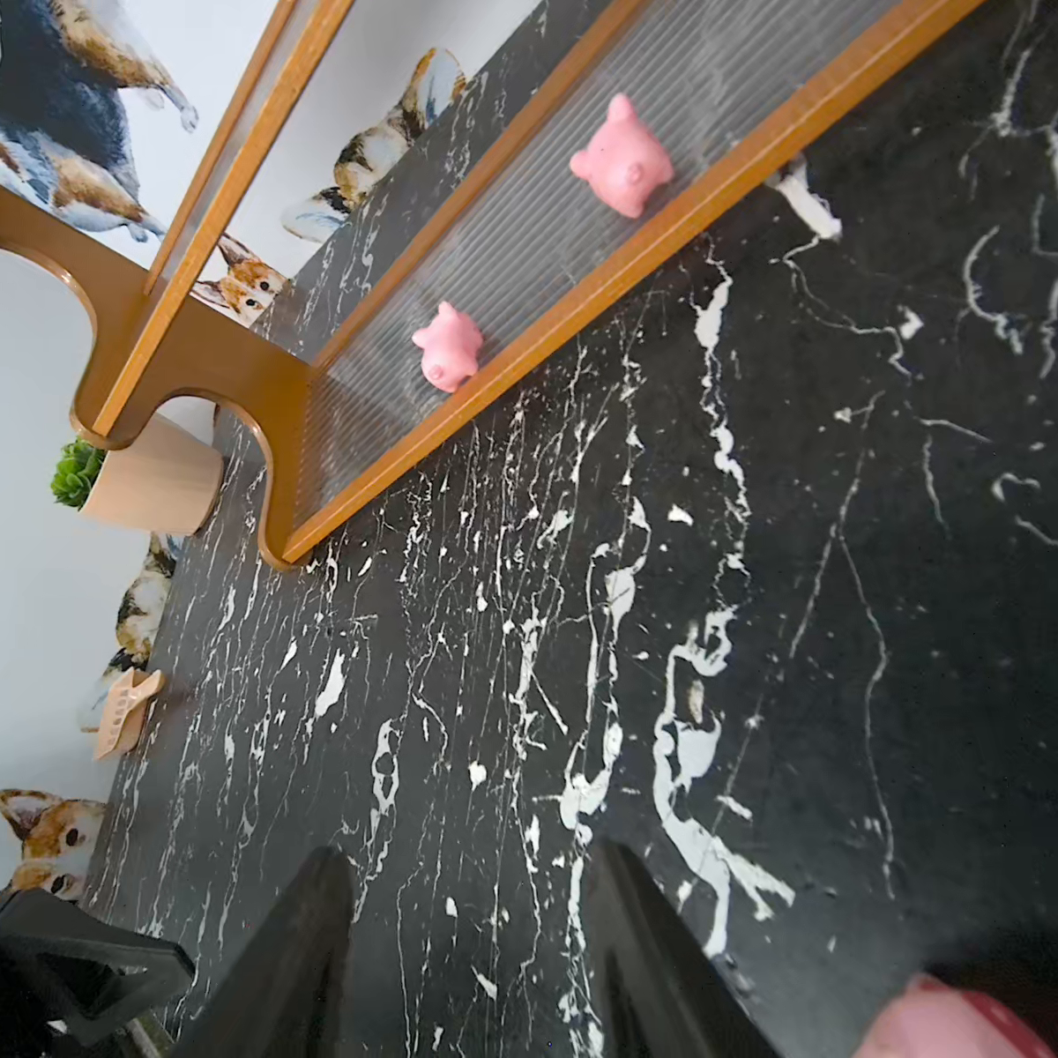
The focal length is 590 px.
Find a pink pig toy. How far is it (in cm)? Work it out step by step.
Location: (622, 163)
Edges: (596, 132), (657, 185)
Span in pixels = sqrt((657 - 596)^2 + (185 - 132)^2) = 81 px
Physical span: about 3.6 cm
Depth = focal length * physical span / span in pixels = 590 * 3.6 / 81 = 26.2 cm
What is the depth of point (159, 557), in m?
0.813
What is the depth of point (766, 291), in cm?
22.4
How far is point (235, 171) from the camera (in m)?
0.244
